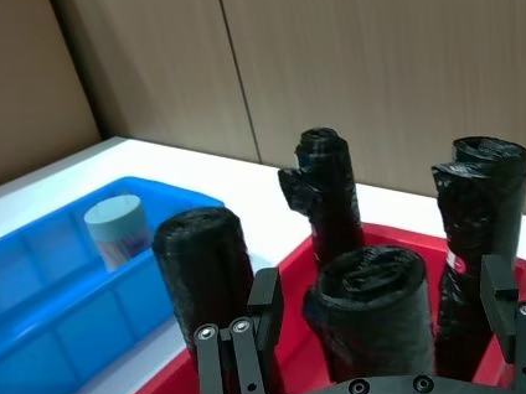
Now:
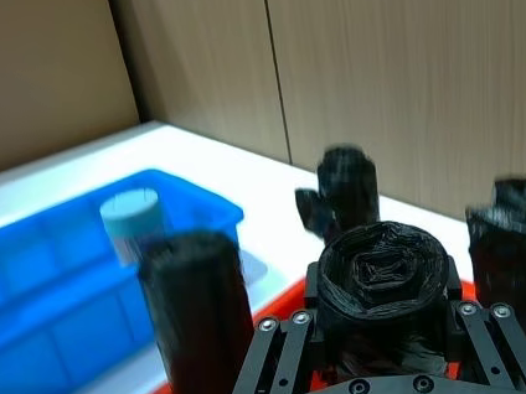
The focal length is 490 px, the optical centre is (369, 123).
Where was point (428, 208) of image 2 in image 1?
[396, 188]
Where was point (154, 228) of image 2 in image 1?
[139, 230]
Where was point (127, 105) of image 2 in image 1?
[86, 124]
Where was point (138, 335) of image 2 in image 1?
[138, 328]
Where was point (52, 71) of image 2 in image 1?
[6, 94]
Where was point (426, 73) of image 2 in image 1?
[382, 62]
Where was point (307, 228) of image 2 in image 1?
[291, 206]
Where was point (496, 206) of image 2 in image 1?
[457, 161]
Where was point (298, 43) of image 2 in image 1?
[258, 45]
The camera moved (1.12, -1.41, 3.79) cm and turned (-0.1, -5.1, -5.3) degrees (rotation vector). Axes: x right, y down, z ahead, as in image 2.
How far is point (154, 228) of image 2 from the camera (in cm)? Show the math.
Match in image 1: (139, 230)
Lens distortion: small
Corrected for the turn = (139, 230) rotated by (0.1, 5.1, 5.3) degrees = (182, 206)
Parallax in x = 182 - 154 = 28 px
Pixels from centre = 182 - 369 = -187 px
Depth = (focal length × move right - pixels from centre × move ahead) / parallax = (490 × 1.12 - (-187) × 3.79) / 28 = (548.8 - (-708.73)) / 28 = 1257.53 / 28 = 44.9 cm
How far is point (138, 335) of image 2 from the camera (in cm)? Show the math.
Match in image 1: (138, 328)
Lens distortion: small
Corrected for the turn = (138, 328) rotated by (0.1, 5.1, 5.3) degrees = (172, 300)
Parallax in y = 300 - 335 = -35 px
Pixels from centre = 300 - 123 = 177 px
Depth = (focal length × move down - pixels from centre × move ahead) / parallax = (490 × (-1.41) - 177 × 3.79) / (-35) = (-690.9 - 670.83) / (-35) = -1361.73 / (-35) = 38.9 cm
